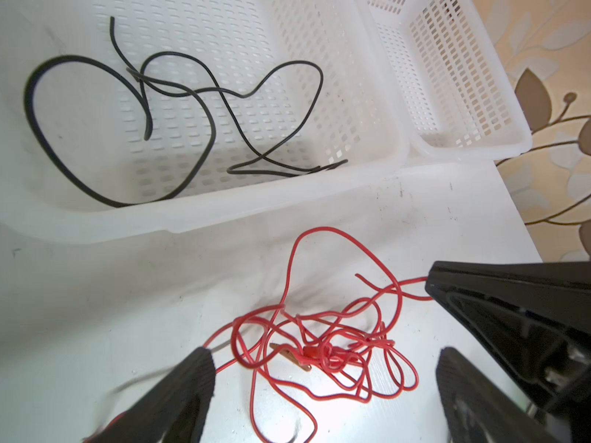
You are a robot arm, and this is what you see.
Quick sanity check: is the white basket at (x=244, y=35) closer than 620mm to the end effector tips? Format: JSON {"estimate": true}
